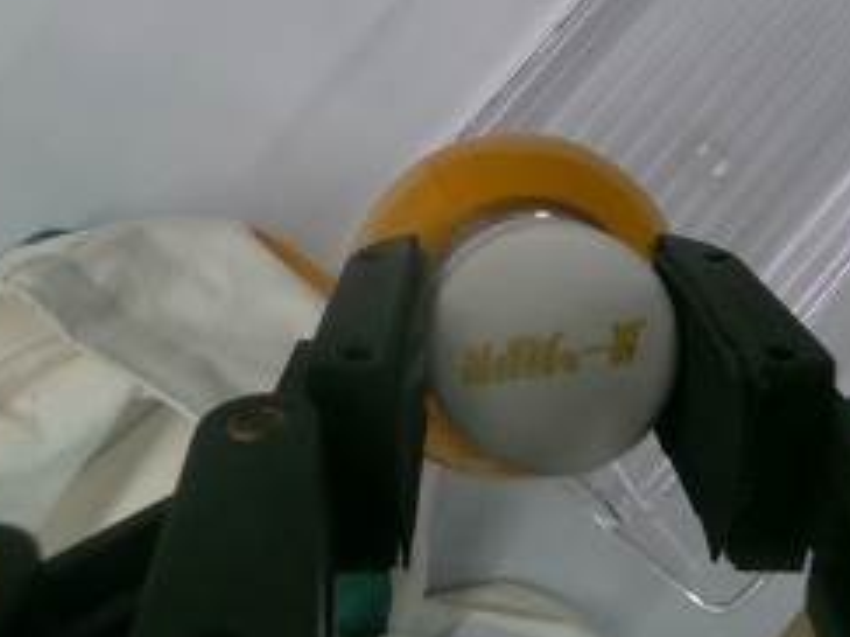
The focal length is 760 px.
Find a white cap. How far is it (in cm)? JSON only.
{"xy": [554, 327], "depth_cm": 8.8}
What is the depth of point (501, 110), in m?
0.290
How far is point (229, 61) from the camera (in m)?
0.281
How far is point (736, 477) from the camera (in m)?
0.076
